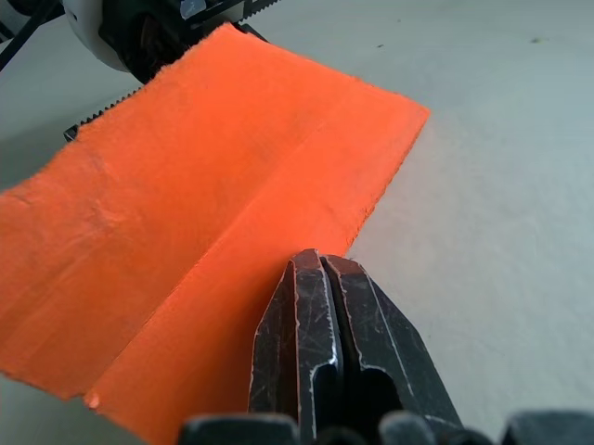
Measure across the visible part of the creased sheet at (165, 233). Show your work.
True size ≈ 13.2 cm
Edge pixels: (60, 396), (285, 50)
Apparent size = √((285 − 60)² + (396 − 50)²) = 413 px
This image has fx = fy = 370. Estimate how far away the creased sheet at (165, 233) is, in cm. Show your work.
Depth = focal length × true size ÷ apparent size = 370 × 13.2 ÷ 413 = 11.8 cm
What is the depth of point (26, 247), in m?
0.092
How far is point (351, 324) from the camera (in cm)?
6.5
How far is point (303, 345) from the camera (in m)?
0.061
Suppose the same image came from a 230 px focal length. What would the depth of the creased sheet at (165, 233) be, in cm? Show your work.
Depth = focal length × true size ÷ apparent size = 230 × 13.2 ÷ 413 = 7.4 cm
